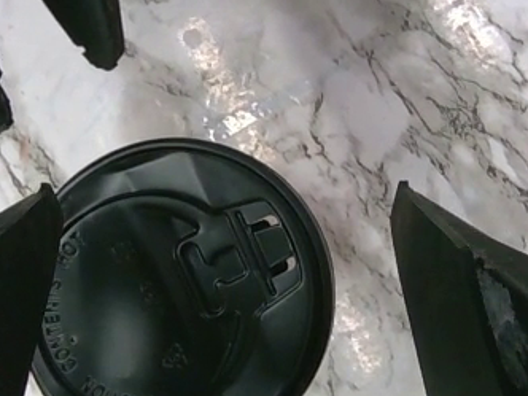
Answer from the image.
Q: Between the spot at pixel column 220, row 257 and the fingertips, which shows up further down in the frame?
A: the spot at pixel column 220, row 257
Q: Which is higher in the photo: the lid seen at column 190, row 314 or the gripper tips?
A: the gripper tips
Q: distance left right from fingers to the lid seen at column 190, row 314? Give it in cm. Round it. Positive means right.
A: -1
